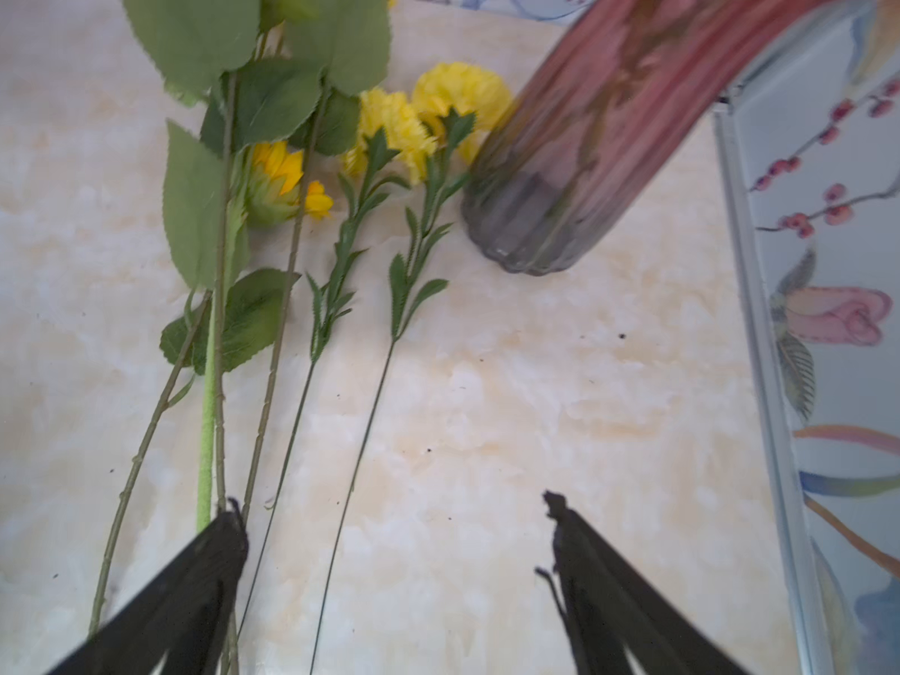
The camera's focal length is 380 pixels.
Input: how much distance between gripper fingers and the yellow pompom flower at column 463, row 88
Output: 260 mm
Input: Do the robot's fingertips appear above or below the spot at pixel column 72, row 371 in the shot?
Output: below
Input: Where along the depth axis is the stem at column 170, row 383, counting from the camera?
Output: 226 mm
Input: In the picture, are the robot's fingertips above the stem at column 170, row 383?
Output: no
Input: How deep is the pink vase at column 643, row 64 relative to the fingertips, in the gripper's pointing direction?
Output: 126 mm
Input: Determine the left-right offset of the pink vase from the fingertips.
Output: right: 103 mm
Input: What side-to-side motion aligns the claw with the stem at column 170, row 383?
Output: left: 137 mm
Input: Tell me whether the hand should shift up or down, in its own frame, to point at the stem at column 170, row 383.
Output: down
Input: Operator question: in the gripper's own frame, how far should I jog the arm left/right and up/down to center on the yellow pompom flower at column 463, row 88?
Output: right: 43 mm, then up: 107 mm
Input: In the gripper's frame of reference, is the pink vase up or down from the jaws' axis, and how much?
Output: up: 108 mm
